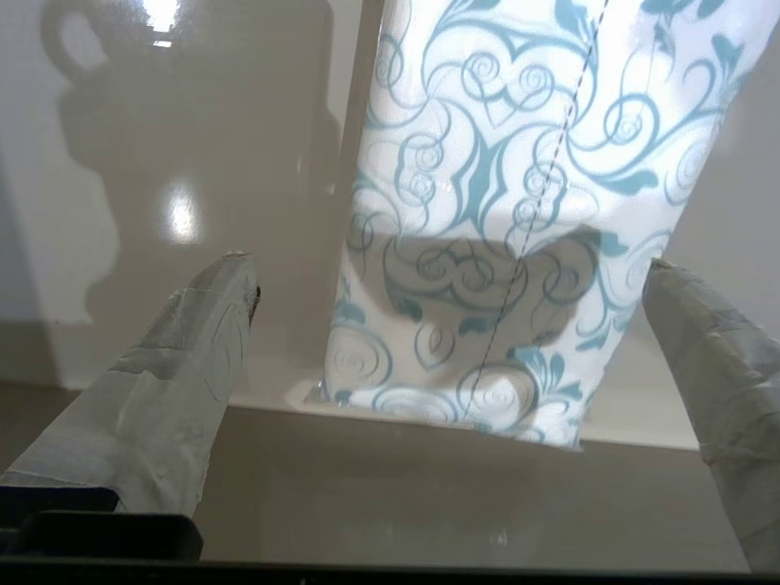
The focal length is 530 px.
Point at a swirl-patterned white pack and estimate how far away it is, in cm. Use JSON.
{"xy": [550, 102], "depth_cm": 13.2}
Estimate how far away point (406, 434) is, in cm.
23.1
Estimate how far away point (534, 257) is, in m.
0.153
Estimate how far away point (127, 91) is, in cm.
17.6
